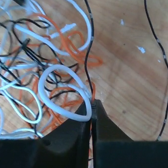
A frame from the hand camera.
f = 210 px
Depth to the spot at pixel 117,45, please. 16.4 centimeters.
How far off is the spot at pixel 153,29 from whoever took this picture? 15.4 centimeters.
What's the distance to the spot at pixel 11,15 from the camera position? 19.4 centimeters.
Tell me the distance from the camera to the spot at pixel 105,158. 3.2 centimeters.
